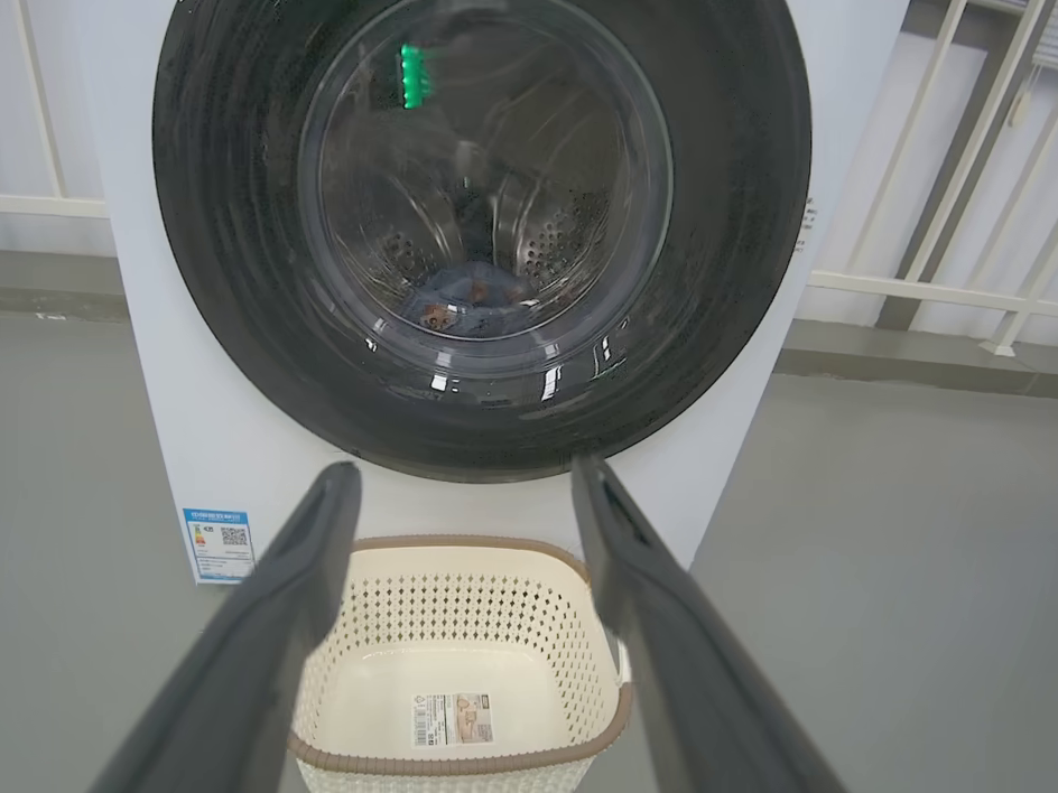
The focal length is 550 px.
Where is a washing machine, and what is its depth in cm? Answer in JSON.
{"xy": [471, 192], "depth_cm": 47.4}
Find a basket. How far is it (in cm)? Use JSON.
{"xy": [466, 696], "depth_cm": 54.7}
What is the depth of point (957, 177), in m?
1.280
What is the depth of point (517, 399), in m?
0.487
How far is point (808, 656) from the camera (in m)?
0.625
